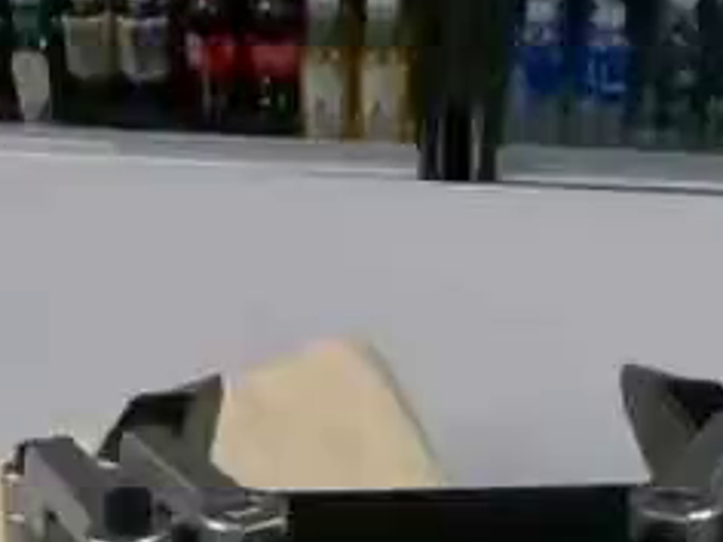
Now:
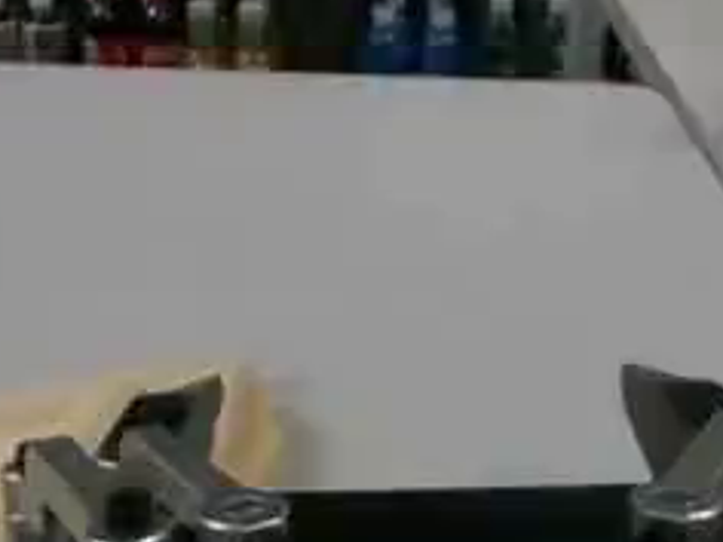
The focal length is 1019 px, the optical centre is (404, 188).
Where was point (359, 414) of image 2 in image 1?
out of view
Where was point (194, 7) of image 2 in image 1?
out of view
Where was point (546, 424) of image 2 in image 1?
out of view
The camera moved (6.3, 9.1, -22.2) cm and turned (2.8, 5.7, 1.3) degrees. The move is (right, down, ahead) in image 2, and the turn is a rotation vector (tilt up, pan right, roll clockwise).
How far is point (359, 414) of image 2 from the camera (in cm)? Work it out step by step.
Match in image 1: out of view, so can't triangulate
Depth: about 37.5 cm
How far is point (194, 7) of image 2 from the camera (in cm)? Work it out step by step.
Match in image 1: out of view, so can't triangulate
Depth: about 141.1 cm
